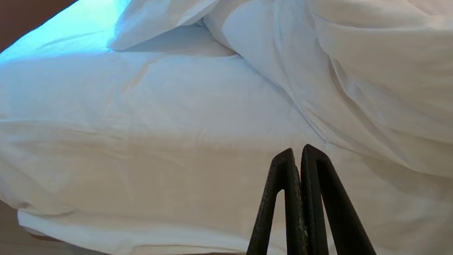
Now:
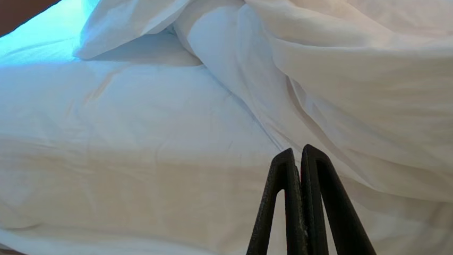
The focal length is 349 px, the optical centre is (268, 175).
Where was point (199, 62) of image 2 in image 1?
[233, 53]
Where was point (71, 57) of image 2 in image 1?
[105, 49]
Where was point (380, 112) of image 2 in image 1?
[432, 90]
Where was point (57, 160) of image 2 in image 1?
[98, 146]
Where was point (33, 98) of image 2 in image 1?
[73, 86]
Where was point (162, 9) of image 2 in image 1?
[198, 0]
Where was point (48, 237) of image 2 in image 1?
[82, 223]
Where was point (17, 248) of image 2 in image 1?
[52, 235]
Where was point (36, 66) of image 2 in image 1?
[72, 57]
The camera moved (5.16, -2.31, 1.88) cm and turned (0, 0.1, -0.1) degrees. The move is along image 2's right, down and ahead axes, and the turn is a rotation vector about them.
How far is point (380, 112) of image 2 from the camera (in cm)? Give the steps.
Match in image 1: (432, 90)
Lens distortion: small
Corrected for the turn = (432, 90) rotated by (0, -0.1, 0.1) degrees = (431, 90)
Shift in x = 431 − 380 = 51 px
Pixels from centre = 431 − 268 = 163 px
Depth = (focal length × move right − pixels from centre × move ahead) ÷ shift = (349 × 5.16 − 163 × 1.88) ÷ 51 = (1800.84 − 306.44) ÷ 51 = 1494.4 ÷ 51 = 29.3 cm
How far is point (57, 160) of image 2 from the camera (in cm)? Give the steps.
Match in image 1: (98, 146)
Lens distortion: small
Corrected for the turn = (98, 146) rotated by (0, -0.1, 0.1) degrees = (97, 146)
Shift in x = 97 − 57 = 40 px
Pixels from centre = 97 − 268 = -171 px
Depth = (focal length × move right − pixels from centre × move ahead) ÷ shift = (349 × 5.16 − (-171) × 1.88) ÷ 40 = (1800.84 − (-321.48)) ÷ 40 = 2122.32 ÷ 40 = 53.1 cm
